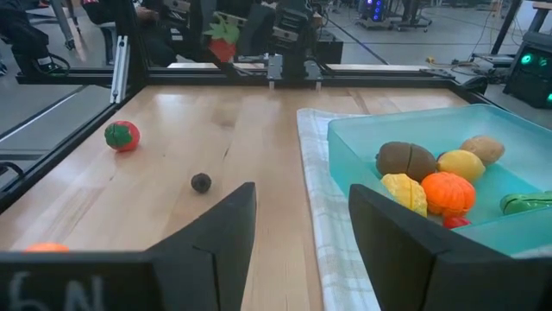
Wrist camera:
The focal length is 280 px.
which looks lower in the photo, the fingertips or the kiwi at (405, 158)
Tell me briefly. In the photo, the fingertips appear lower than the kiwi at (405, 158).
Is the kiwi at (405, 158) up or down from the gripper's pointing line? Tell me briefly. Shift down.
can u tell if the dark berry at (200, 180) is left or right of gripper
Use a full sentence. Horizontally, the dark berry at (200, 180) is offset from the gripper to the left.
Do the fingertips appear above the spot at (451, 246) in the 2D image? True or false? True.
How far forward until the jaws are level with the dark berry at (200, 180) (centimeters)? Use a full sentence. The approach depth from the fingertips to the dark berry at (200, 180) is about 20.0 centimeters.
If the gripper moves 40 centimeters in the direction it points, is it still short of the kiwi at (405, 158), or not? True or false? false
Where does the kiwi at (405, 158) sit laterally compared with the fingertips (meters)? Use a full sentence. The lateral shift required before the jaws line up with the kiwi at (405, 158) is 0.139 meters to the right.
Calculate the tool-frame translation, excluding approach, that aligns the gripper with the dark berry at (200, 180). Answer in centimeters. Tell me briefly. Shift 9.9 centimeters to the left and 9.0 centimeters down.
